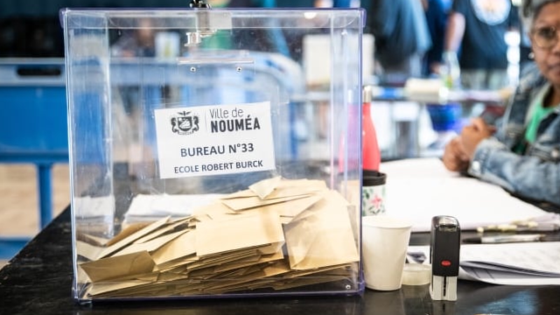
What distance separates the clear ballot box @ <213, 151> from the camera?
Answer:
4.3 feet
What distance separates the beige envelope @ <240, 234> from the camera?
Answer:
4.2 feet
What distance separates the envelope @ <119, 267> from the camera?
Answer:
4.2 feet
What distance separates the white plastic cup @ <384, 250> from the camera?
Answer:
4.3 feet
